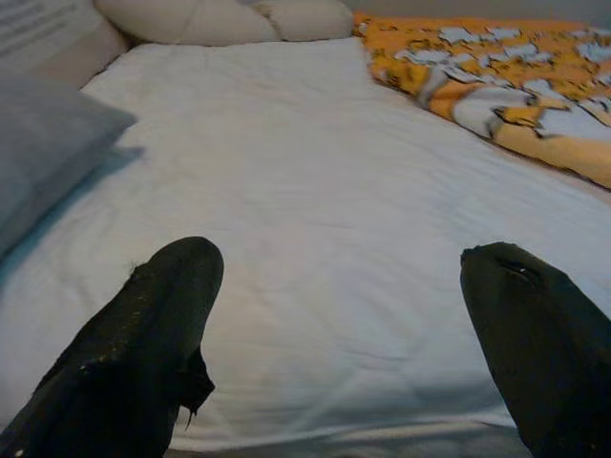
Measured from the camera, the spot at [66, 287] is 36.9 centimeters away.
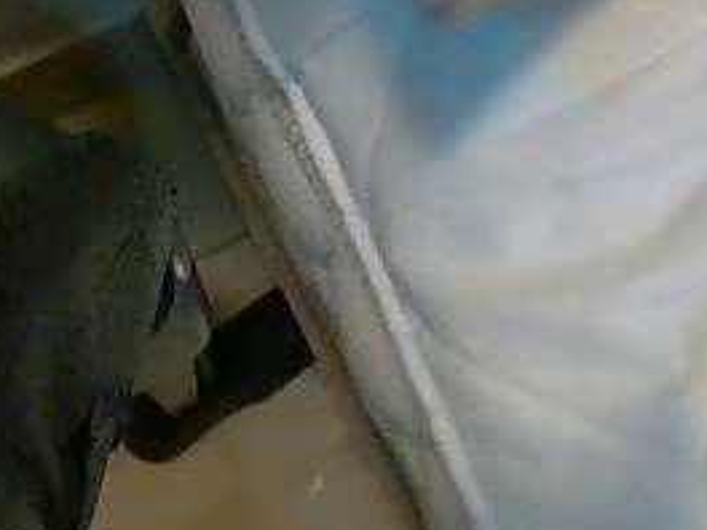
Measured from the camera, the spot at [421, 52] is 28.9 centimeters away.
